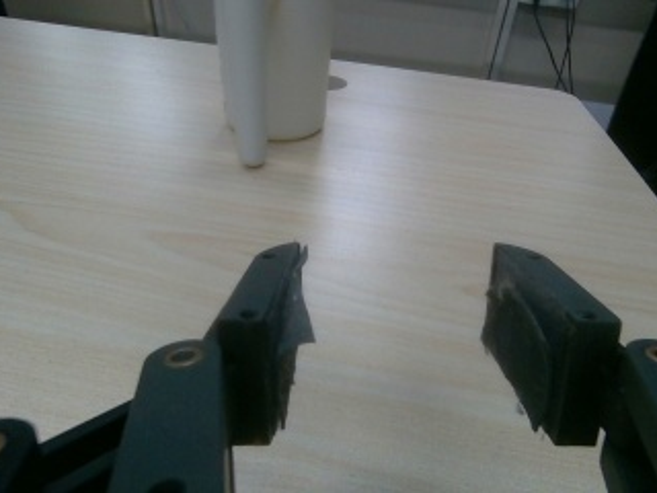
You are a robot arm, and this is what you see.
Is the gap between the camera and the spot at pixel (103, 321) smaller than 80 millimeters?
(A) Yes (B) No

B

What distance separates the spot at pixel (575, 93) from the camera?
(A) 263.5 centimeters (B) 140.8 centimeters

B

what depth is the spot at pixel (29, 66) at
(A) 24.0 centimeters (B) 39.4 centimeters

B

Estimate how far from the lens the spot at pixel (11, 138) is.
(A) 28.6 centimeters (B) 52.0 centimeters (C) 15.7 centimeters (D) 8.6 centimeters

A

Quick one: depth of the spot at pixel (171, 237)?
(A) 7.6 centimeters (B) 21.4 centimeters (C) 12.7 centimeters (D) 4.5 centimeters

B

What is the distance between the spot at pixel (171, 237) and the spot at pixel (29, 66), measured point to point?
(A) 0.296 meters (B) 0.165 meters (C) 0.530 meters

A

